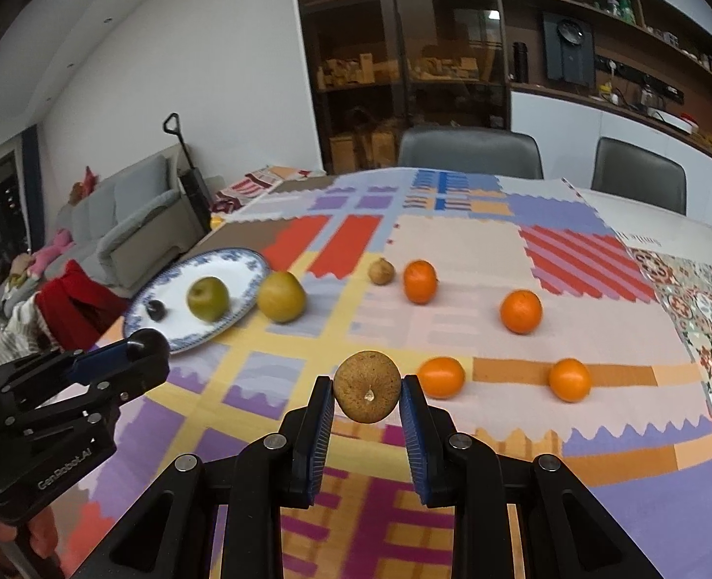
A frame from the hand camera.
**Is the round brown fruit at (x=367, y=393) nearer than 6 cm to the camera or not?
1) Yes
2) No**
2

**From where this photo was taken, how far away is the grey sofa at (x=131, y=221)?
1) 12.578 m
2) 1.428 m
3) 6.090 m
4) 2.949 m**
2

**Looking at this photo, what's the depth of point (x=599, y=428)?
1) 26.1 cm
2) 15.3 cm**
2

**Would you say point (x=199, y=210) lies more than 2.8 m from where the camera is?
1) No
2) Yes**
1

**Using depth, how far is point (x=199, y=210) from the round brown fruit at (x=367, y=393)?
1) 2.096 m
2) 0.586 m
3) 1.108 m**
1

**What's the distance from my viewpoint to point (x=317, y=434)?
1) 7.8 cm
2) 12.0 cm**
1

